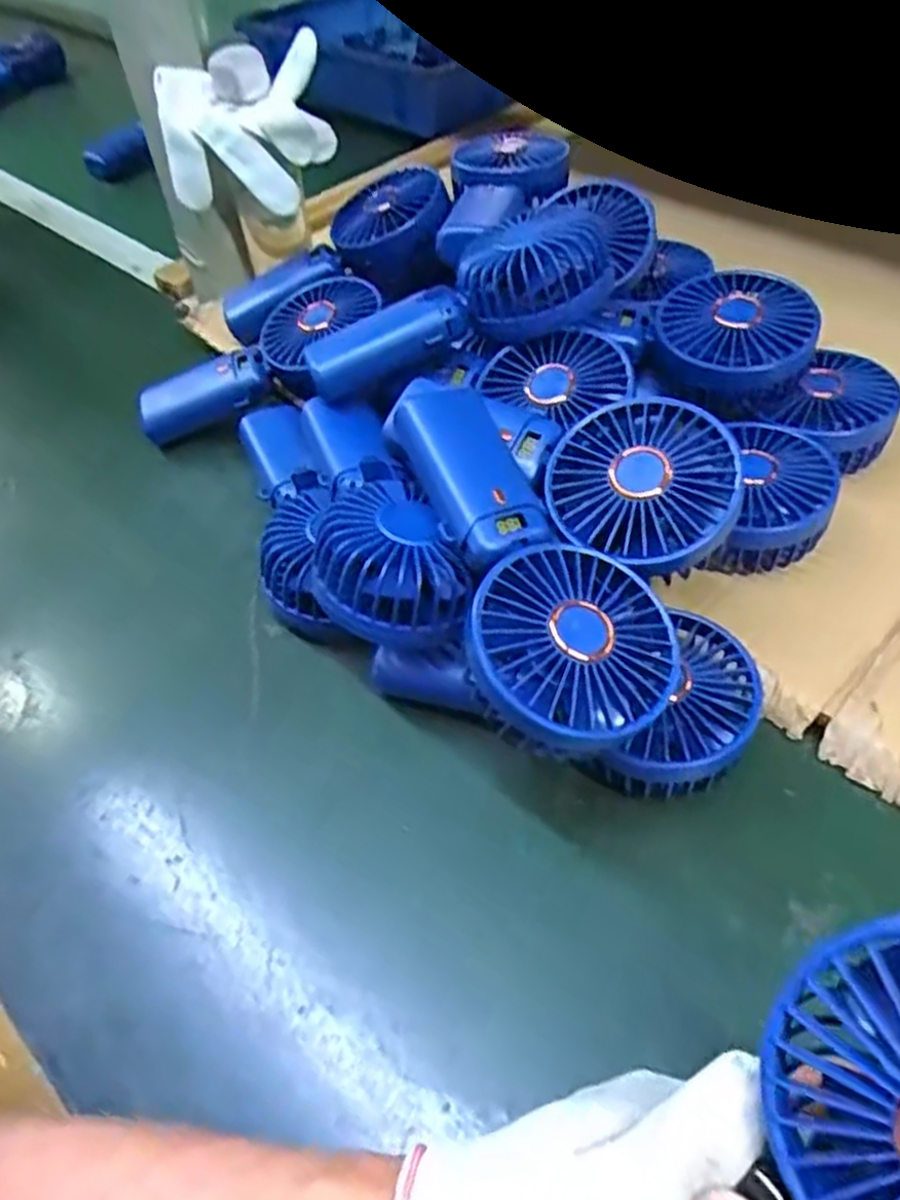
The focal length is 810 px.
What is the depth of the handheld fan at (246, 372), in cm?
55.7
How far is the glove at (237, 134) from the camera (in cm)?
55.4
